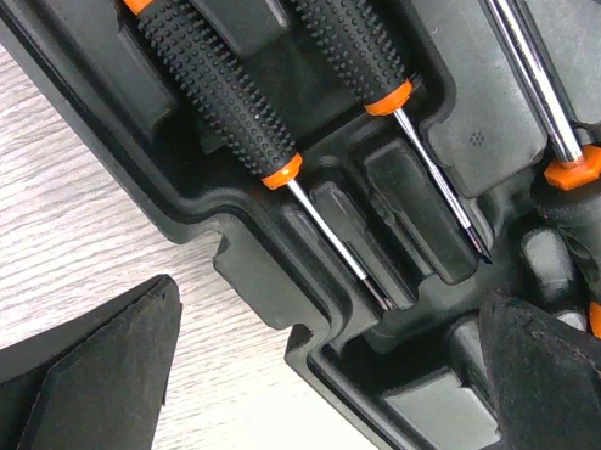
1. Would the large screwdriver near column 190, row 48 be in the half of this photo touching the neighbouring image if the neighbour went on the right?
no
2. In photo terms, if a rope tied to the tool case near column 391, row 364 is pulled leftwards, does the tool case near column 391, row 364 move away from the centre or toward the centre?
toward the centre
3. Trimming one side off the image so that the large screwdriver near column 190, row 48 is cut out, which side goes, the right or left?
left
